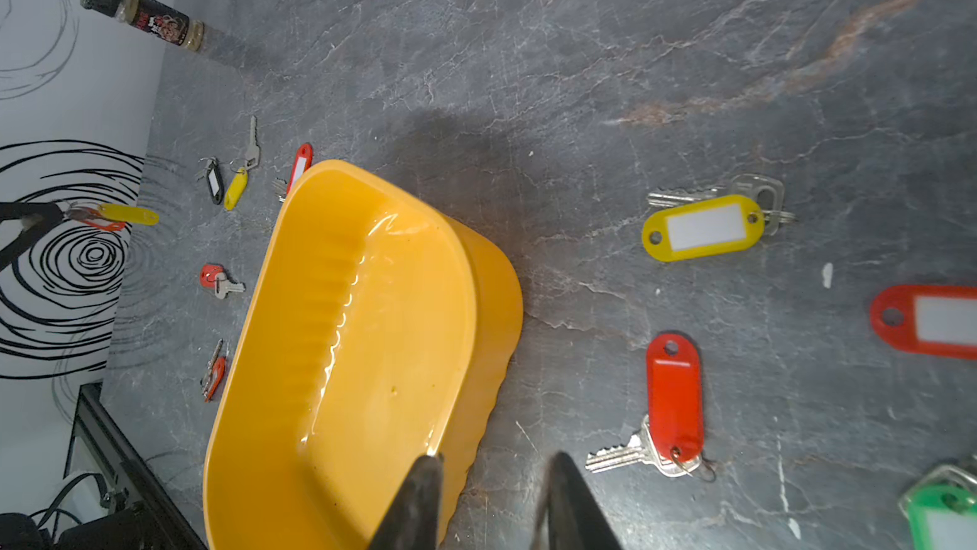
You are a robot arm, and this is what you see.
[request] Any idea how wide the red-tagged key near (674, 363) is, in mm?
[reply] 22 mm
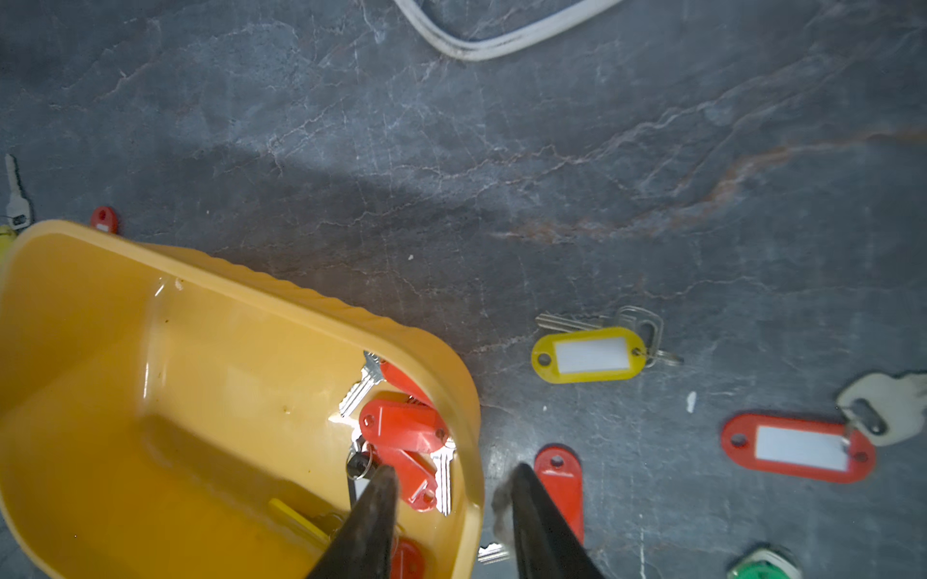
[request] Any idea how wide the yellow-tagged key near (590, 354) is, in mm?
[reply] 22 mm
